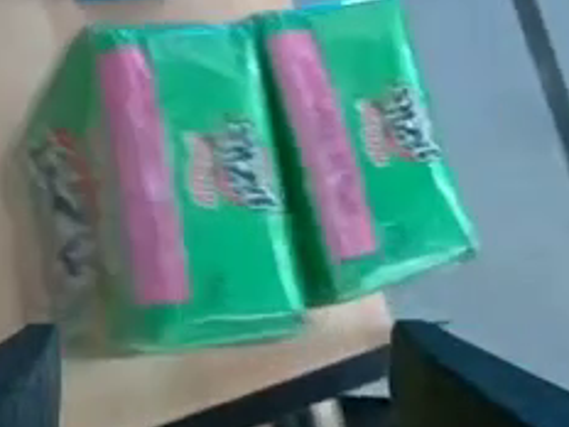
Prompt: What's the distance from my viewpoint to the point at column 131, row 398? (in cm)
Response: 27.1

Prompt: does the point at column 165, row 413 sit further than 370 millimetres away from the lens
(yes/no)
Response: No.

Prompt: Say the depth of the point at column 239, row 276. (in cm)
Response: 16.8

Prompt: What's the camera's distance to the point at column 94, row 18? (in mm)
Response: 297

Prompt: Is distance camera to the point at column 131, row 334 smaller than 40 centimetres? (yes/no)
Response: Yes.

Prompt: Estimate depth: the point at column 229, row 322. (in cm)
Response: 16.7

